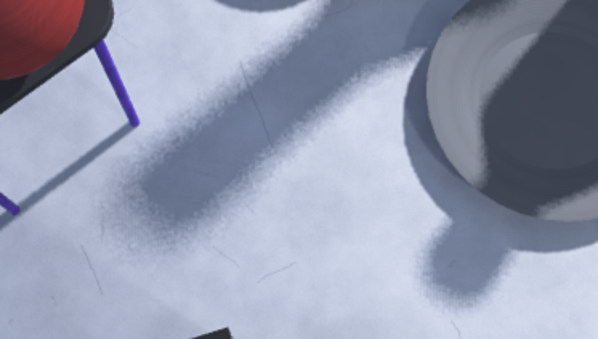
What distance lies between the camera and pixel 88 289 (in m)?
0.607

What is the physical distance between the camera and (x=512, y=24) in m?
0.648

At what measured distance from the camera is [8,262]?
0.609 meters

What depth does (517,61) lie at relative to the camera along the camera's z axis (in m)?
0.647

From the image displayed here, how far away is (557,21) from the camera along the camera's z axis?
650 millimetres
